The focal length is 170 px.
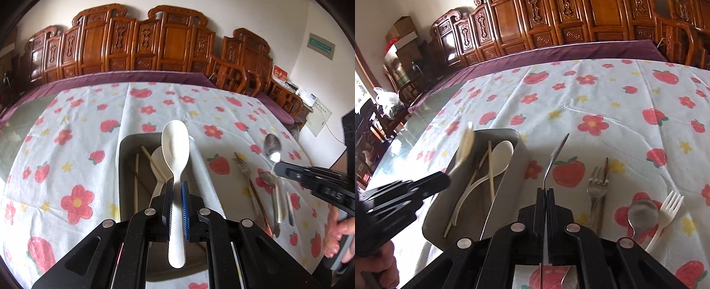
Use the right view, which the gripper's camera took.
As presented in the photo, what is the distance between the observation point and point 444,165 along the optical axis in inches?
14.37

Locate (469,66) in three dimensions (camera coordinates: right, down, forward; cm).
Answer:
(-61.0, -74.4, 142.8)

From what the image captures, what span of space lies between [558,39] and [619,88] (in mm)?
903

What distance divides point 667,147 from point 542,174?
0.698 ft

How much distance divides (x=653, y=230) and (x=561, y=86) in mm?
377

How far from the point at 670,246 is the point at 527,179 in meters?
0.23

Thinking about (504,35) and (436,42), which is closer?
(504,35)

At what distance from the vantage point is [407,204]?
11.7 cm

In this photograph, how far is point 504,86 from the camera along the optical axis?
0.53 meters

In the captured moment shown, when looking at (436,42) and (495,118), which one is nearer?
(495,118)

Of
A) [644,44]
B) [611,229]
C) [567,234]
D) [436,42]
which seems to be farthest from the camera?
[436,42]

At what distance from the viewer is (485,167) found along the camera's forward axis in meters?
0.31

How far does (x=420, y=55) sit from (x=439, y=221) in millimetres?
2047

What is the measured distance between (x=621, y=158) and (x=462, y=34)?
165.4 cm

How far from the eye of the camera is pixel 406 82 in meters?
1.36

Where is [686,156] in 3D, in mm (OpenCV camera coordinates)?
(244, 17, 187)

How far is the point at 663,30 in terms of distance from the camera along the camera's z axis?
0.57 metres

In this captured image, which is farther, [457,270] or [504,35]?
[504,35]

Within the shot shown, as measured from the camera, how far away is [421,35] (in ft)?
4.53

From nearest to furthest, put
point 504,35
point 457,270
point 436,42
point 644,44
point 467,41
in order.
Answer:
point 457,270 < point 644,44 < point 504,35 < point 467,41 < point 436,42

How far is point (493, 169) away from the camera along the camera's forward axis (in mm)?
280

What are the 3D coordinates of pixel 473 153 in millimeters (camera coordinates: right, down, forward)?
(-116, 15, 317)

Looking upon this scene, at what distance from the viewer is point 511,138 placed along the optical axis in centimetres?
28.5
